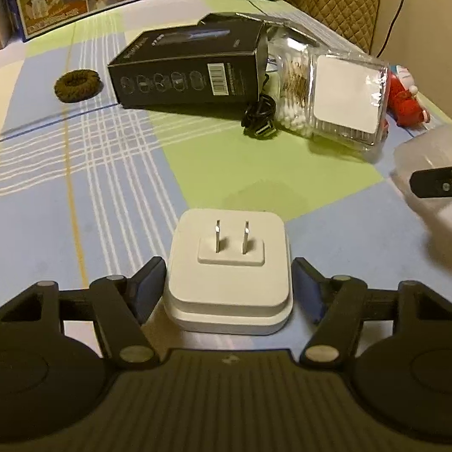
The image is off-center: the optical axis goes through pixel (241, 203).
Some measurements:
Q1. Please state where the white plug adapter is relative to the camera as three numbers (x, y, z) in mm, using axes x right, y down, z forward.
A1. [-1, 39, 140]

